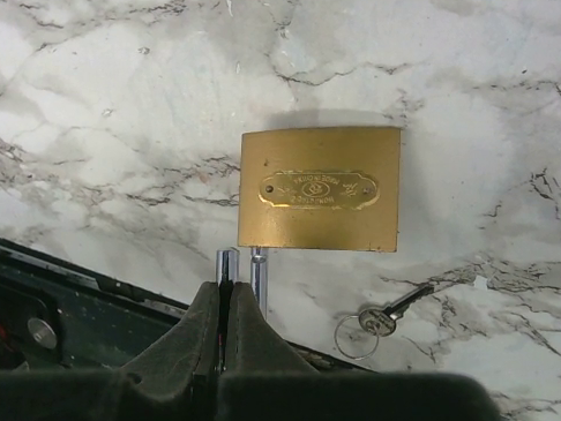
the depth at the point at [391, 160]?
About 18.2 cm.
Range to the point at [6, 173]?
About 29.4 cm.
Are the camera and the point at [516, 106] less than 8.3 cm apart? True or false?
False.
Tell me the distance from the camera to the point at [246, 43].
About 20.2 cm.
is the point at [49, 51] more distant from the lens than the point at [491, 248]
True or false?
True.
Under 10 cm from the camera, the point at [304, 162]? True or false?
False.
